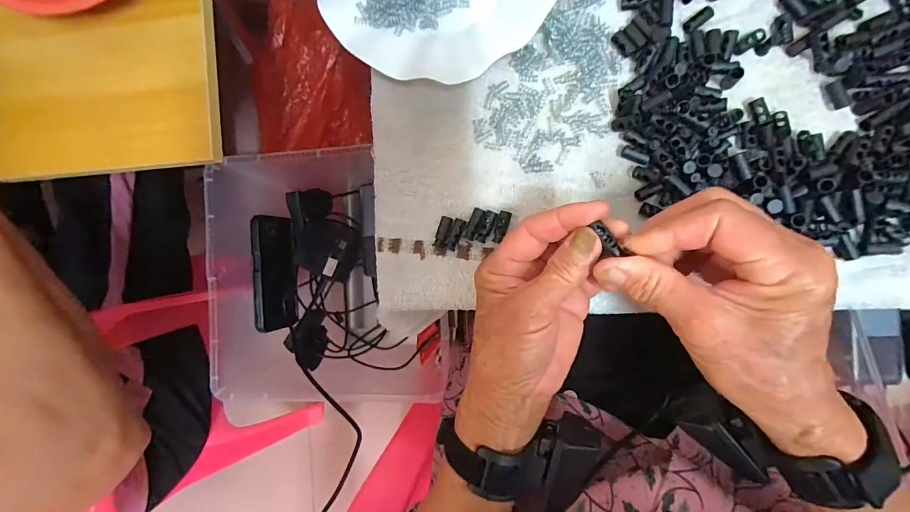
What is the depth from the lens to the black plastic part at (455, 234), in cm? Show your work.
Edges: (461, 219), (450, 250)
Real size across the line of sight ≈ 2.5 cm
Apparent size = sqrt((461 - 450)^2 + (250 - 219)^2) = 33 px
Focal length ≈ 400 px
Distance from the camera = focal length * real size / apparent size = 400 * 2.5 / 33 = 30.3 cm
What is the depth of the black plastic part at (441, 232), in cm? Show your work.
Edges: (447, 216), (438, 248)
Real size across the line of sight ≈ 2.5 cm
Apparent size = sqrt((447 - 438)^2 + (248 - 216)^2) = 33 px
Distance from the camera = focal length * real size / apparent size = 400 * 2.5 / 33 = 30.3 cm
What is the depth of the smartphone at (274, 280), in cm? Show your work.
Edges: (269, 215), (274, 331)
Real size across the line of sight ≈ 17.0 cm
Apparent size = sqrt((274 - 269)^2 + (331 - 215)^2) = 116 px
Distance from the camera = focal length * real size / apparent size = 400 * 17.0 / 116 = 58.6 cm
